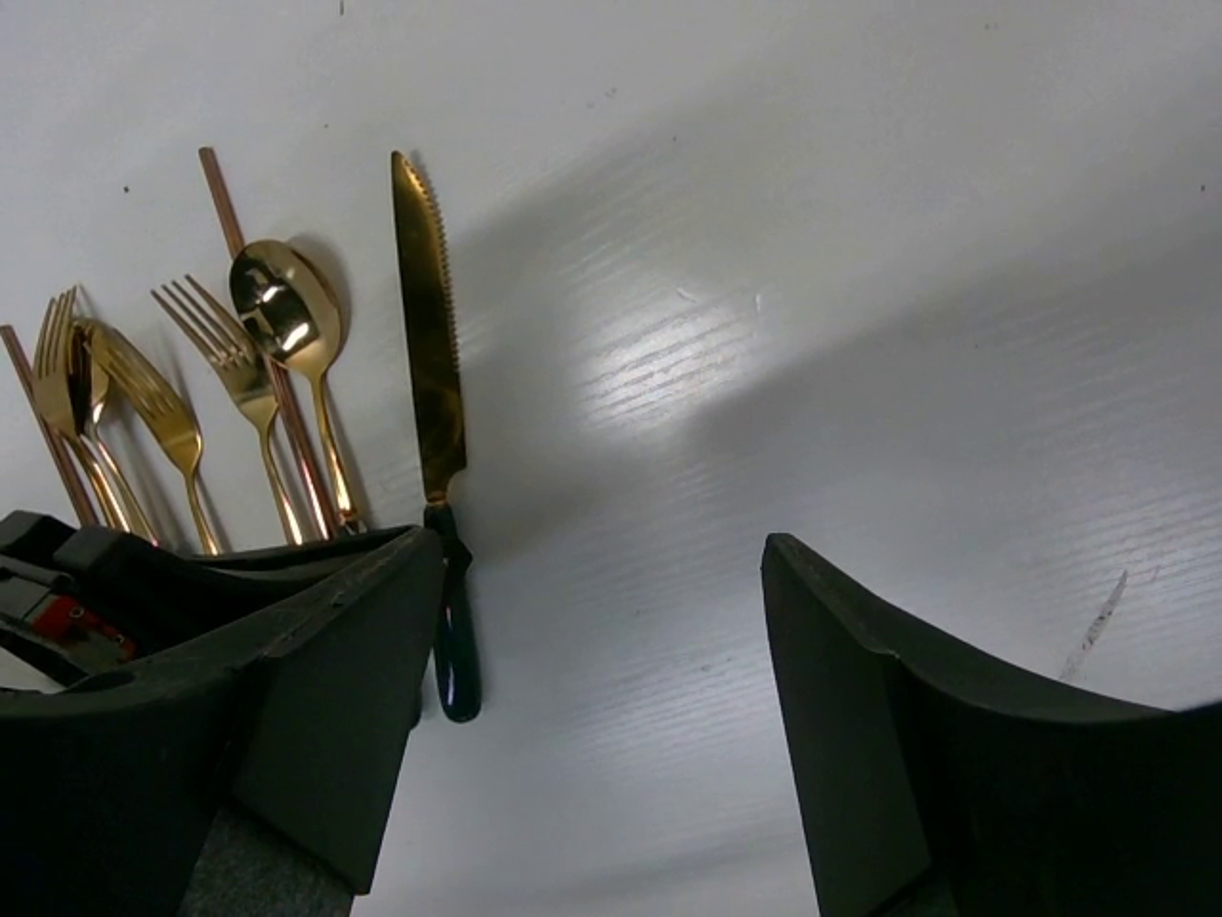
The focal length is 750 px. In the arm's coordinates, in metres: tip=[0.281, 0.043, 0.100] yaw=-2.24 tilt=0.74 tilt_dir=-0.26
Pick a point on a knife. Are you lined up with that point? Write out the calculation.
Knife: pixel (417, 218)
Spot straight below the gripper: (710, 462)
Error right in the image ≈ -0.097 m
Error up in the image ≈ 0.075 m
Image right, in the arm's axes = (cos(yaw), sin(yaw)) = (cos(-2.24), sin(-2.24)) = (-0.620, -0.784)
Image up, in the arm's axes = (-sin(yaw), cos(yaw)) = (0.784, -0.620)
Move = error right * image right + error up * image up = -0.097 * (-0.620, -0.784) + 0.075 * (0.784, -0.620) = (0.119, 0.030) m
New position = tip + move = (0.281, 0.043) + (0.119, 0.030) = (0.400, 0.073) m
Length of the move = sqrt(0.119^2 + 0.030^2) = 0.123 m
Lined up (within 0.02 m)? 0.123 >= 0.02, so no
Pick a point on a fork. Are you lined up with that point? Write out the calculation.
Fork: pixel (201, 316)
Spot straight below the gripper: (710, 462)
Error right in the image ≈ -0.194 m
Error up in the image ≈ 0.044 m
Image right, in the arm's axes = (cos(yaw), sin(yaw)) = (cos(-2.24), sin(-2.24)) = (-0.620, -0.784)
Image up, in the arm's axes = (-sin(yaw), cos(yaw)) = (0.784, -0.620)
Move = error right * image right + error up * image up = -0.194 * (-0.620, -0.784) + 0.044 * (0.784, -0.620) = (0.155, 0.125) m
New position = tip + move = (0.281, 0.043) + (0.155, 0.125) = (0.436, 0.168) m
Length of the move = sqrt(0.155^2 + 0.125^2) = 0.199 m
Lined up (within 0.02 m)? 0.199 >= 0.02, so no
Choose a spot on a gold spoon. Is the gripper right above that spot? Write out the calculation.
Gold spoon: pixel (287, 304)
Spot straight below the gripper: (710, 462)
Error right in the image ≈ -0.141 m
Error up in the image ≈ 0.048 m
Image right, in the arm's axes = (cos(yaw), sin(yaw)) = (cos(-2.24), sin(-2.24)) = (-0.620, -0.784)
Image up, in the arm's axes = (-sin(yaw), cos(yaw)) = (0.784, -0.620)
Move = error right * image right + error up * image up = -0.141 * (-0.620, -0.784) + 0.048 * (0.784, -0.620) = (0.125, 0.081) m
New position = tip + move = (0.281, 0.043) + (0.125, 0.081) = (0.406, 0.124) m
Length of the move = sqrt(0.125^2 + 0.081^2) = 0.149 m
Lined up (within 0.02 m)? 0.149 >= 0.02, so no
